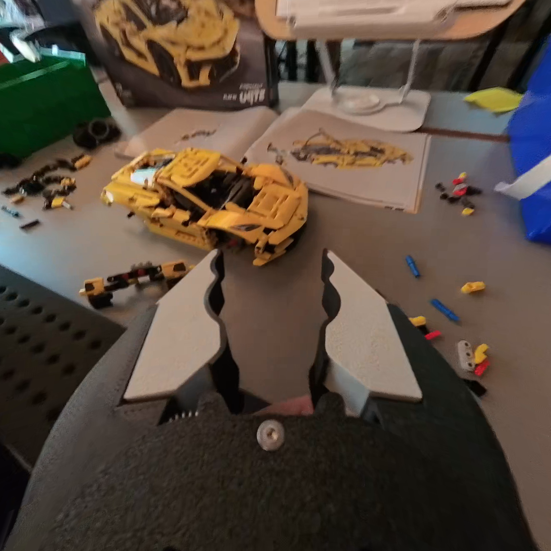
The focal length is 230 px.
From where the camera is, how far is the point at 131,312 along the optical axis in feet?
0.79

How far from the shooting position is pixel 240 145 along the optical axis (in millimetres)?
382

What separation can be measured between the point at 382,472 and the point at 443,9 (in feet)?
1.43

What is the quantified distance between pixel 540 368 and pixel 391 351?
0.20 meters

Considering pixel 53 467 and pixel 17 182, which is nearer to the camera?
pixel 53 467

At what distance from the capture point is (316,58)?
4.267 feet

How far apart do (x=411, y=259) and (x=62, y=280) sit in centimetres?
39.4

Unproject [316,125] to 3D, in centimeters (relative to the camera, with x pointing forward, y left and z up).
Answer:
(39.4, -7.0, 25.5)

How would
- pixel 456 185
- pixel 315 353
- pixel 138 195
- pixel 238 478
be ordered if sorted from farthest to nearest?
pixel 456 185 → pixel 138 195 → pixel 315 353 → pixel 238 478

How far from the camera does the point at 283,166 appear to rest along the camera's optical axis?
34.3cm

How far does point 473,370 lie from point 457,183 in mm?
242

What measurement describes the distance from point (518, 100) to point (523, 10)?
358.1 cm

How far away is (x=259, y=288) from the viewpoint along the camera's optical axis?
24.2 cm

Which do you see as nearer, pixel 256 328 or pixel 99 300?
pixel 256 328

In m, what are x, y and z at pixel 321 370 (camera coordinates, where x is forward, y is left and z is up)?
(0.077, -0.015, -0.032)

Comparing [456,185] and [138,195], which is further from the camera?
[456,185]

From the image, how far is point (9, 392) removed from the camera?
7.26 inches

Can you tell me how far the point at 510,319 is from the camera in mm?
198

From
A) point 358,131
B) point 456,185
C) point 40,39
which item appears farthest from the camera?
point 40,39

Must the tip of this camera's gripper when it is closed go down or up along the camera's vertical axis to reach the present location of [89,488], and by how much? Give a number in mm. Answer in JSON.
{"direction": "down", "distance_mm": 54}

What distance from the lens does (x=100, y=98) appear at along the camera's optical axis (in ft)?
1.72

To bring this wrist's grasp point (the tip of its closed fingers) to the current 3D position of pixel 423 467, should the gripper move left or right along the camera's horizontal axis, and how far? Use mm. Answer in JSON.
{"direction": "right", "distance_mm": 30}

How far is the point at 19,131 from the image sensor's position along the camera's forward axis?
44.8 cm

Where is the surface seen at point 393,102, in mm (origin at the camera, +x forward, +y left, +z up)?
(434, -221, 324)

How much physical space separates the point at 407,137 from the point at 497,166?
0.13 meters

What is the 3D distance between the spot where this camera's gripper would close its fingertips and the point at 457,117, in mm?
472

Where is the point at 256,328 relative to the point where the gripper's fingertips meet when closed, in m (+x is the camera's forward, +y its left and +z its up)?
(0.065, 0.017, -0.065)
